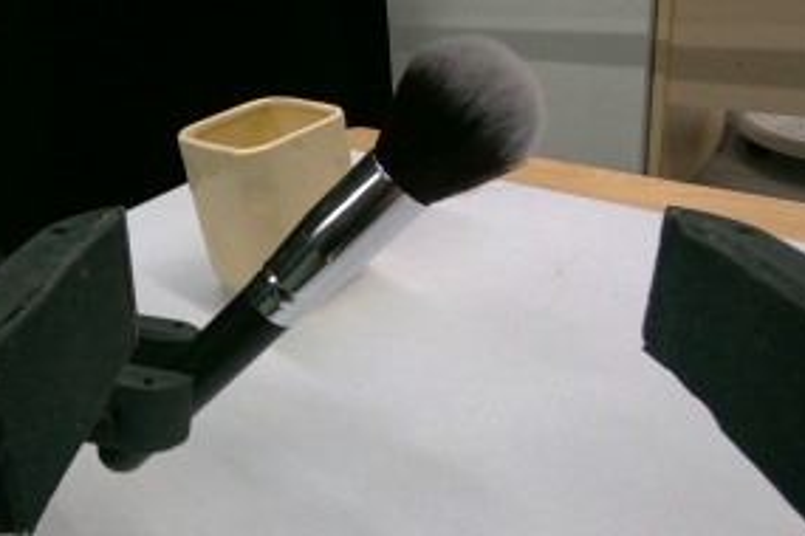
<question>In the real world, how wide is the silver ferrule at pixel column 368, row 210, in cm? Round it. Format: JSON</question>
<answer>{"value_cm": 2}</answer>
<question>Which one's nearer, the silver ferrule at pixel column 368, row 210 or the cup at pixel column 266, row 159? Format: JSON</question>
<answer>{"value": "silver ferrule"}</answer>
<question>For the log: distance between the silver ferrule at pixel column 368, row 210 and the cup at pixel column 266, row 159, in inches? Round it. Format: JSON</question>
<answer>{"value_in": 7}</answer>
